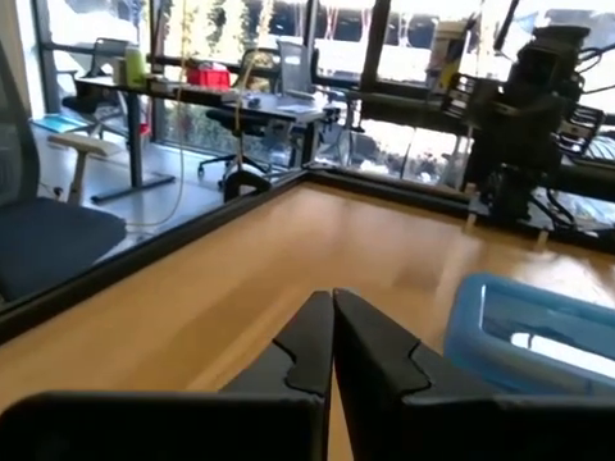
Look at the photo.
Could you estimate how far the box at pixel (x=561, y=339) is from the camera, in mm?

396 mm

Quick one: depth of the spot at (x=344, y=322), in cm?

8.6 cm

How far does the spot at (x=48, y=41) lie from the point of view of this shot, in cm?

362.8 cm

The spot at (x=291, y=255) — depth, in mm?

508 mm

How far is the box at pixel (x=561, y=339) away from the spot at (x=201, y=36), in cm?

344.6 cm

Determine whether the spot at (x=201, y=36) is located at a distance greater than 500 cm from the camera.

no

